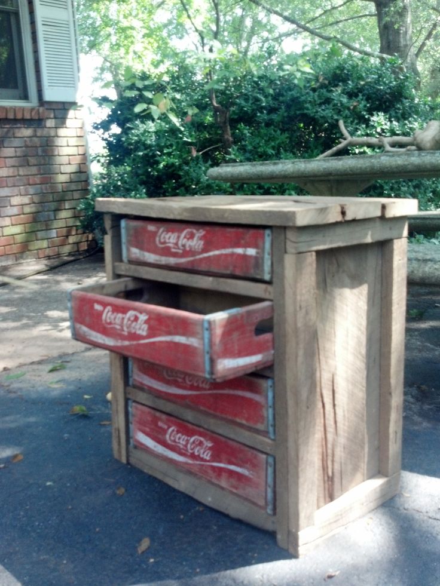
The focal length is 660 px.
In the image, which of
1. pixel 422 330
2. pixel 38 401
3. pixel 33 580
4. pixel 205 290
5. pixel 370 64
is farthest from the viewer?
pixel 370 64

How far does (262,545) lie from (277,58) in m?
6.63

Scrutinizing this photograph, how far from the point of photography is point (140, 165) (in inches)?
291

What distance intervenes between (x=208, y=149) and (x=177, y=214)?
5.27m

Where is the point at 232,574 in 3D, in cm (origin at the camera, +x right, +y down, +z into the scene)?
(4, 87, 205)

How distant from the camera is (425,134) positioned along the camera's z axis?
3768 mm

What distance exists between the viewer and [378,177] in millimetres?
3838

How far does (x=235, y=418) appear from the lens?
2.29 meters

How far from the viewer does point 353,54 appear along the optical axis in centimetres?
784

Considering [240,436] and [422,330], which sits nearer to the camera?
[240,436]

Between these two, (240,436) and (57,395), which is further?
(57,395)

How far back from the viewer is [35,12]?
24.8ft

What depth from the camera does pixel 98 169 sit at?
8.70 metres

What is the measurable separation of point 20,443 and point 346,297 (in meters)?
1.72

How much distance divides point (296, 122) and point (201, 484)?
220 inches

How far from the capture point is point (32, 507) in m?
2.49

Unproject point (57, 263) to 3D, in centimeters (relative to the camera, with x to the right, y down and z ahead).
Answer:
(-187, -34, 761)

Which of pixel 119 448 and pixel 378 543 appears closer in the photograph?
pixel 378 543

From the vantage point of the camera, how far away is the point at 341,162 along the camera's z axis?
355 cm

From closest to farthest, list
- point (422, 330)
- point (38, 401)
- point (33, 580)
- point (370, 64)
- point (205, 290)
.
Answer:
point (33, 580) < point (205, 290) < point (38, 401) < point (422, 330) < point (370, 64)

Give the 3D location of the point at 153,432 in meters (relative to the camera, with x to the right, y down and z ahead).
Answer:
(-0.27, 0.56, 2.67)

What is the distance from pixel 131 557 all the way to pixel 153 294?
997 mm

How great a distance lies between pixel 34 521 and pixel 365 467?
122cm
